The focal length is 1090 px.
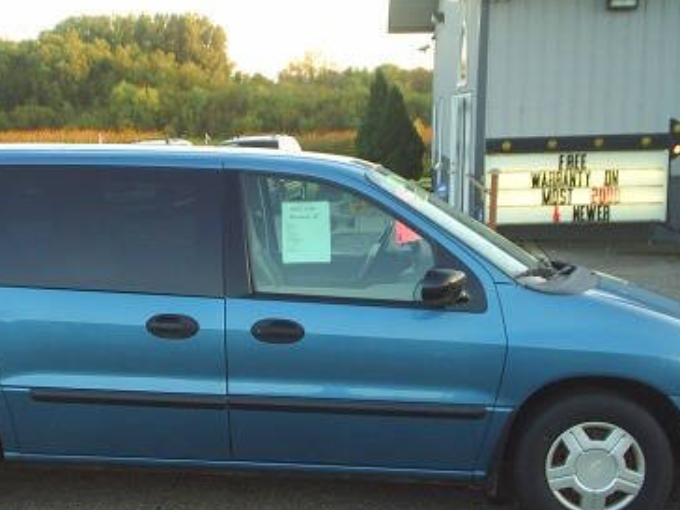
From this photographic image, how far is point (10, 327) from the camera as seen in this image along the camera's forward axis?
487 centimetres

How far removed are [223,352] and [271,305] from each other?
30 cm

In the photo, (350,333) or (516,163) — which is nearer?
(350,333)

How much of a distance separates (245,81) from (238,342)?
61.8 metres

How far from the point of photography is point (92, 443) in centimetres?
497

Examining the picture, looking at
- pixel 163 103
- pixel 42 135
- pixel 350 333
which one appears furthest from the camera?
pixel 163 103

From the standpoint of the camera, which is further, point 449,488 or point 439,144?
point 439,144

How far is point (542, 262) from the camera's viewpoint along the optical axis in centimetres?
564

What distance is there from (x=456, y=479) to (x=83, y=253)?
1982 mm

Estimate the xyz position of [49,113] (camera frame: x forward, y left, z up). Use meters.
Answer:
(65.17, 17.47, 8.56)

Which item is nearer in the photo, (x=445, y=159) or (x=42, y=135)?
(x=445, y=159)

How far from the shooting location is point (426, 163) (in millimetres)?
30677

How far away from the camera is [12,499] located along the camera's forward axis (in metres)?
5.35

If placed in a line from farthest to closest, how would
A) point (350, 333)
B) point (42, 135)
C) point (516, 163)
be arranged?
point (42, 135), point (516, 163), point (350, 333)

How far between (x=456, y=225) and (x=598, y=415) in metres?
1.09

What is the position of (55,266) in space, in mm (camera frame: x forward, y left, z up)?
(4950, 1307, -50)

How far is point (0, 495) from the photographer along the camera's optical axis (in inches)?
212

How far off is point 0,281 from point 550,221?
11.4m

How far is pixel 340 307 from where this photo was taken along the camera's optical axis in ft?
15.8

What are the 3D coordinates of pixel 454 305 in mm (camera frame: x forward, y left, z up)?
(4822, -499, -221)

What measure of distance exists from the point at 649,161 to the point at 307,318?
452 inches

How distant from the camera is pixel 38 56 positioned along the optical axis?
67959 millimetres

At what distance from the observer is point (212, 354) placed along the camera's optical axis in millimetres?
4811
